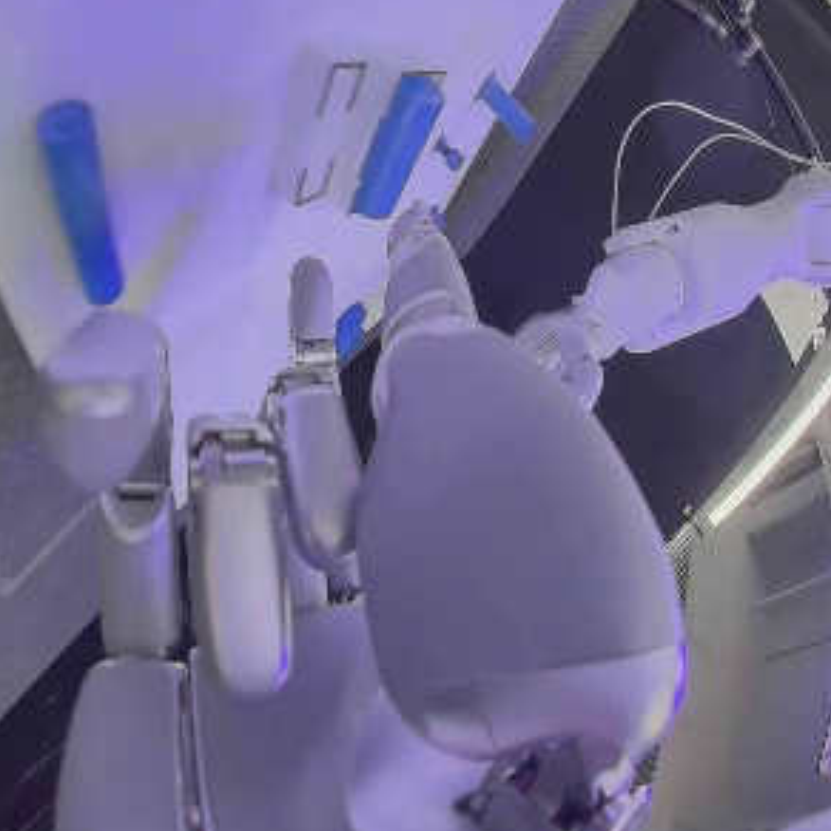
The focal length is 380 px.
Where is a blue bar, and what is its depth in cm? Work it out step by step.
Pixel: (394, 152)
Endpoints: (364, 214), (428, 77)
Size in the image = √((428 − 364)² + (214 − 77)²) = 151 px
Actual size ≈ 6.4 cm
Depth = focal length × actual size ÷ size in the image = 380 × 6.4 ÷ 151 = 16.1 cm
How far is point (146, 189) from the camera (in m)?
0.10
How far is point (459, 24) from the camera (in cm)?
17.3
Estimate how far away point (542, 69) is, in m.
0.35
